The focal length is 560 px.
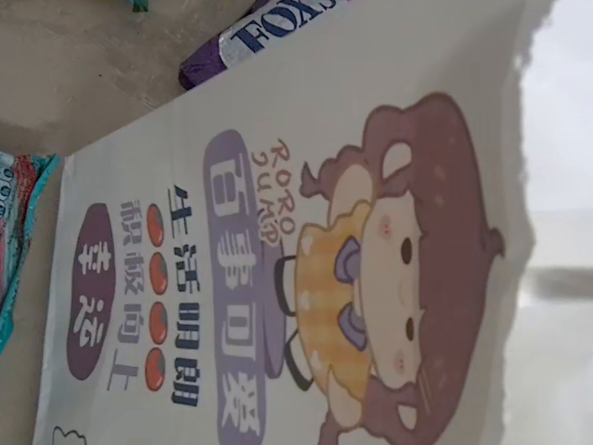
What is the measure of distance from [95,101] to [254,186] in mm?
218

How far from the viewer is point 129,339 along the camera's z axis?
199mm

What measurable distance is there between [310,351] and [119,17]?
277mm

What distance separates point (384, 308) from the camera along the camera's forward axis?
0.101 meters

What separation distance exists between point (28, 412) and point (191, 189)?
18.9cm

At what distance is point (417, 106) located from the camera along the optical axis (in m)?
0.102

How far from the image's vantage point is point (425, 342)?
0.299ft

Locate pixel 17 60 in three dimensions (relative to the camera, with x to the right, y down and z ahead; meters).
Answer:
(-0.131, -0.070, 0.326)

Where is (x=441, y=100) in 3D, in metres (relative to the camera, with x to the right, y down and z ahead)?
(0.025, -0.019, 0.097)

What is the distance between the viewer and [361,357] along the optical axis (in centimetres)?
10.4

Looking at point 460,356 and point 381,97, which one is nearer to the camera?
point 460,356

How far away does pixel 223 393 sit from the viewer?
0.143 meters

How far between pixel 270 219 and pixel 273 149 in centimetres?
1.6

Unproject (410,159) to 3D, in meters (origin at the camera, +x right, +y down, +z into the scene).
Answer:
(0.021, -0.010, 0.101)

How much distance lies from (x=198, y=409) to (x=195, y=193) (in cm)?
5.7

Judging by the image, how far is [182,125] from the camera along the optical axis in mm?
186

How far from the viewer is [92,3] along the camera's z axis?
0.343m

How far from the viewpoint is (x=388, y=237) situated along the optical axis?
0.103 meters

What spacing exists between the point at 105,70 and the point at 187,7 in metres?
0.060
